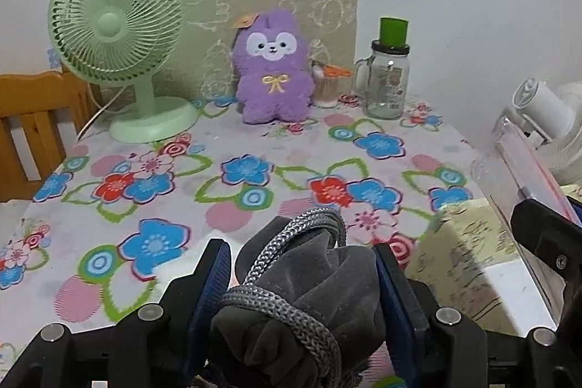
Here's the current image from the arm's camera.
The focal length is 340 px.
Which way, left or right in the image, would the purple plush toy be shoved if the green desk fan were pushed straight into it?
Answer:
right
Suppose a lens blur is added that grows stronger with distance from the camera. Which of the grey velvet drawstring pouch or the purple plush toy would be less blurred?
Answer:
the grey velvet drawstring pouch
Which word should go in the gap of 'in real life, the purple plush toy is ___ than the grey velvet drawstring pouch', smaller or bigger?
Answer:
bigger
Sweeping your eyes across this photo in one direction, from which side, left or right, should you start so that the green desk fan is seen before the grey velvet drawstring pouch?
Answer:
left
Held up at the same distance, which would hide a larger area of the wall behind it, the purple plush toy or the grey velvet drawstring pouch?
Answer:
the purple plush toy
